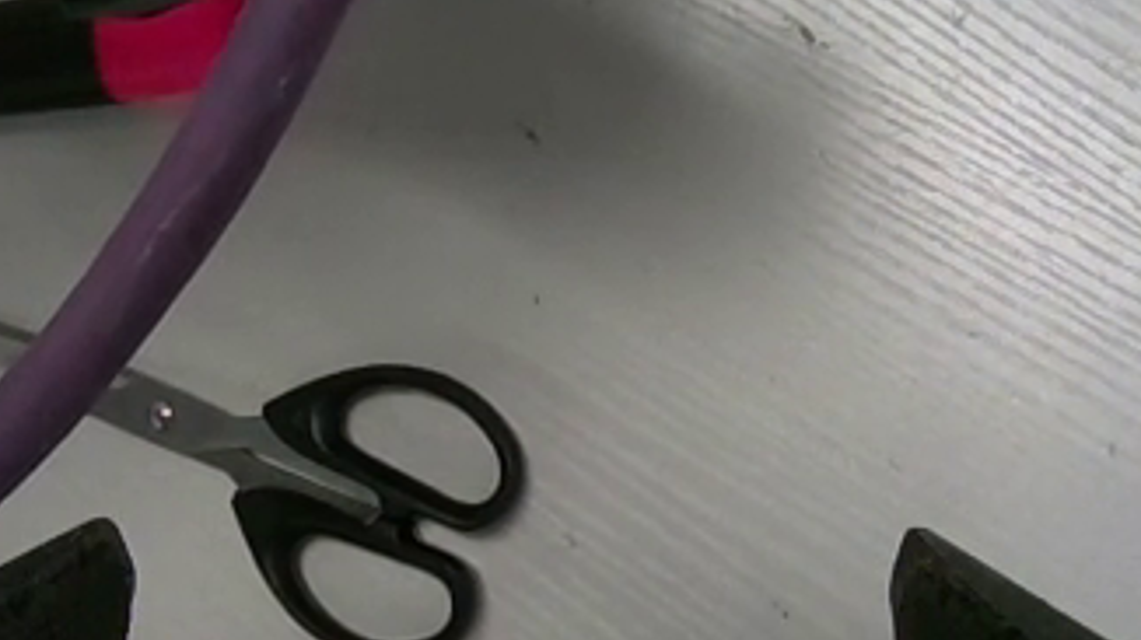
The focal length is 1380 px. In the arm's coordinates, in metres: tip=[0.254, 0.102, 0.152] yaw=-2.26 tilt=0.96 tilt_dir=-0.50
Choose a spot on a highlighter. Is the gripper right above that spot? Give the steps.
Highlighter: pixel (8, 57)
Where the gripper would land: (706, 519)
Error right in the picture ≈ -0.160 m
Error up in the picture ≈ 0.103 m
Picture right, in the arm's axes = (cos(yaw), sin(yaw)) = (cos(-2.26), sin(-2.26)) = (-0.636, -0.772)
Picture up, in the arm's axes = (-sin(yaw), cos(yaw)) = (0.772, -0.636)
Move = error right × picture right + error up × picture up = -0.160 × (-0.636, -0.772) + 0.103 × (0.772, -0.636) = (0.181, 0.058) m
New position = tip + move = (0.254, 0.102) + (0.181, 0.058) = (0.435, 0.160) m
Distance to move = √(0.181² + 0.058²) = 0.190 m
Lined up (within 0.02 m)? 0.190 ≥ 0.02, so no
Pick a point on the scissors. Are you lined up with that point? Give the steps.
Scissors: pixel (309, 484)
Where the gripper would land: (706, 519)
Error right in the picture ≈ -0.088 m
Error up in the picture ≈ 0.006 m
Picture right, in the arm's axes = (cos(yaw), sin(yaw)) = (cos(-2.26), sin(-2.26)) = (-0.636, -0.772)
Picture up, in the arm's axes = (-sin(yaw), cos(yaw)) = (0.772, -0.636)
Move = error right × picture right + error up × picture up = -0.088 × (-0.636, -0.772) + 0.006 × (0.772, -0.636) = (0.061, 0.064) m
New position = tip + move = (0.254, 0.102) + (0.061, 0.064) = (0.315, 0.166) m
Distance to move = √(0.061² + 0.064²) = 0.088 m
Lined up (within 0.02 m)? 0.088 ≥ 0.02, so no
